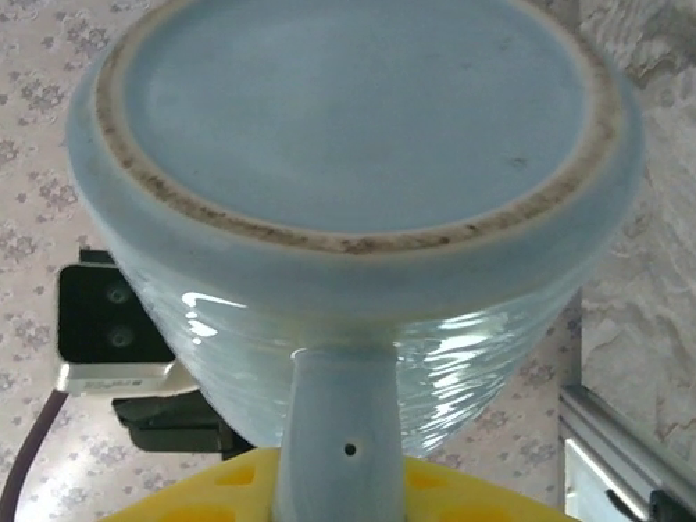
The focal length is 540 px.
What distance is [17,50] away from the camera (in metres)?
0.62

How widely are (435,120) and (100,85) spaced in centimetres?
6.4

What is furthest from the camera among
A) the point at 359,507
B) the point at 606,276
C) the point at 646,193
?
the point at 606,276

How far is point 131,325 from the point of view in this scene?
193 millimetres

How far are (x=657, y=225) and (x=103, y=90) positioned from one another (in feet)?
1.67

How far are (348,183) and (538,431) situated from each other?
739mm

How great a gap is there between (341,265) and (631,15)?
1.798 feet

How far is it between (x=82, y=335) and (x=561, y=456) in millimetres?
719

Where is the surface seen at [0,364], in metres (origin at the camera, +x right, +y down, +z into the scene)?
(-0.448, 0.133, 0.674)

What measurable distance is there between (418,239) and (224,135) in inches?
1.72

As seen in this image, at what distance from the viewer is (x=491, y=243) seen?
79mm

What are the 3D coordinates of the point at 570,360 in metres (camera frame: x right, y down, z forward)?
(0.295, 0.132, 0.727)

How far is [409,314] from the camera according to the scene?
0.251ft

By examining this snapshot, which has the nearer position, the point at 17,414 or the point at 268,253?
the point at 268,253

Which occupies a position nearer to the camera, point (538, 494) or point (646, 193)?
point (646, 193)

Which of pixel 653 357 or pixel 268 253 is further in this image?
pixel 653 357

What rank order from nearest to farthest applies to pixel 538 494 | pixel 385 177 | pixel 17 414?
pixel 385 177
pixel 17 414
pixel 538 494

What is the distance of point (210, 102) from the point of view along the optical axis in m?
0.10

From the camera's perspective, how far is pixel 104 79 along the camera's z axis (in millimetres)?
102

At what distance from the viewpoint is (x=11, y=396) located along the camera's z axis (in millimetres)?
682

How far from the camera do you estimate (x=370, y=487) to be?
68 mm

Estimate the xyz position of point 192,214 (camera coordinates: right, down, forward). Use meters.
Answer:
(-0.023, -0.007, 0.081)

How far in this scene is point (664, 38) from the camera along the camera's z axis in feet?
1.52
